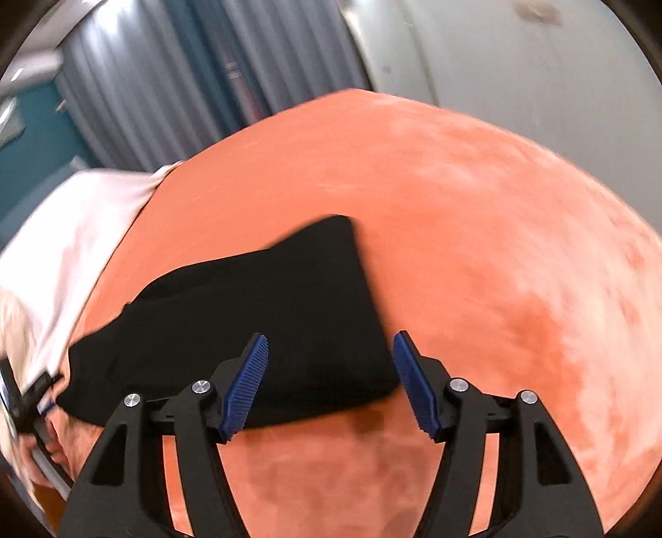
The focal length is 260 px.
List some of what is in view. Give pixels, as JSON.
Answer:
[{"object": "pale wall", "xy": [538, 62]}, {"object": "pants", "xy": [269, 314]}]

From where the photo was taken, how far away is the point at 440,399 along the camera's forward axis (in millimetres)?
72

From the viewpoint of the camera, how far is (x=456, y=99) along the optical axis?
1430 millimetres

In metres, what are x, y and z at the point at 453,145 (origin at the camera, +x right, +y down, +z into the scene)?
(0.231, -0.232, 0.398)

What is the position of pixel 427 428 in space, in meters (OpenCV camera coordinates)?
(0.032, 0.053, 0.069)

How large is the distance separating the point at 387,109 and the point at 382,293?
69.7 cm

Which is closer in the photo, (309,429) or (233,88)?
(309,429)

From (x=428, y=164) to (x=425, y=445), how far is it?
38.7 centimetres

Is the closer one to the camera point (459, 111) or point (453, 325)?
point (453, 325)

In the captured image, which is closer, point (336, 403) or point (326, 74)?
point (336, 403)

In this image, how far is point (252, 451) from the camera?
166 millimetres

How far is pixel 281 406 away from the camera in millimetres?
181

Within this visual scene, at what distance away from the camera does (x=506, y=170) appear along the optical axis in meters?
0.31

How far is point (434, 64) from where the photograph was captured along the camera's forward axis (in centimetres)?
140.1

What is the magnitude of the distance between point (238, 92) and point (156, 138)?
78.2 cm

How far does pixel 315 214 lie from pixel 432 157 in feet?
0.75

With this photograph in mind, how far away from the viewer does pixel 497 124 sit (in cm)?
116.6

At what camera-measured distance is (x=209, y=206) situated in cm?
55.2
